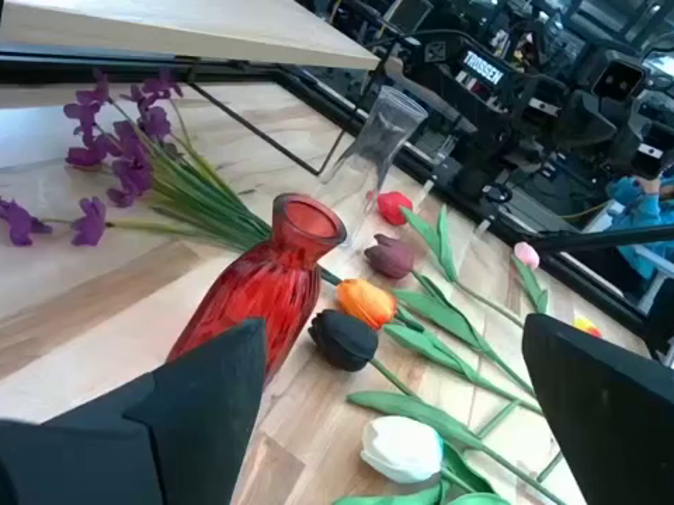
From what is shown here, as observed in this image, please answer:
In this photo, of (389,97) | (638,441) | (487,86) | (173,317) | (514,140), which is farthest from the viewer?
(514,140)

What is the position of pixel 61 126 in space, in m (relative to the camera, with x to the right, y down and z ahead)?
(-0.214, -0.098, 0.362)

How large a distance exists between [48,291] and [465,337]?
31.9 centimetres

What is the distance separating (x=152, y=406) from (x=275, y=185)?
0.41 meters

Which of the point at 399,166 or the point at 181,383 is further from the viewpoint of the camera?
the point at 399,166

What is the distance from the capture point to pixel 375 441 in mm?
237

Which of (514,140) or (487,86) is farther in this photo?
(514,140)

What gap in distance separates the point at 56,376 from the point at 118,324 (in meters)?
0.04

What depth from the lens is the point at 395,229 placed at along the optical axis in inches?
20.99

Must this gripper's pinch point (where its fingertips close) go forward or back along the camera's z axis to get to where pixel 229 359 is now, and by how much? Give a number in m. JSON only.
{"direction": "back", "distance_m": 0.025}

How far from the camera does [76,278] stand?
257 millimetres

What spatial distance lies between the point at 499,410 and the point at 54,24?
0.36 m

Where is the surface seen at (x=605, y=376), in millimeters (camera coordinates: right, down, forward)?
(46, 21, 75)

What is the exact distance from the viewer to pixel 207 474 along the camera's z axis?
76 millimetres

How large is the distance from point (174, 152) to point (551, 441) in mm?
396

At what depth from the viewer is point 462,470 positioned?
0.891ft

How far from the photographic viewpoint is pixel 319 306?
13.63 inches

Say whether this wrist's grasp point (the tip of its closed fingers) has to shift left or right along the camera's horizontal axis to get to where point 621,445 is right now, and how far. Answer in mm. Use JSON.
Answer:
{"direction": "right", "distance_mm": 31}

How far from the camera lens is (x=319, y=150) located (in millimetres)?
611

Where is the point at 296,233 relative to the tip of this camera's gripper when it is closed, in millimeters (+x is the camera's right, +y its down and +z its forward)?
(-33, -29, 97)

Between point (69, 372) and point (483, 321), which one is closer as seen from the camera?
point (69, 372)

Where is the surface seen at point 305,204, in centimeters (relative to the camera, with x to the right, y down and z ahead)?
(-1.5, -2.3, 21.8)

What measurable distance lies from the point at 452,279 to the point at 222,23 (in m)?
0.35

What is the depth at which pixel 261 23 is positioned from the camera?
0.30m

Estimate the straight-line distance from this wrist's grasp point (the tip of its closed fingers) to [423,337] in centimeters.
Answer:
26.4

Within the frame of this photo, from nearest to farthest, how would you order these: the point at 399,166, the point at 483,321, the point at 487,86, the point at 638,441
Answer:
the point at 638,441 < the point at 483,321 < the point at 487,86 < the point at 399,166

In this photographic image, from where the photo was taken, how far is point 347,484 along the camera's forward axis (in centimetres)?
23.8
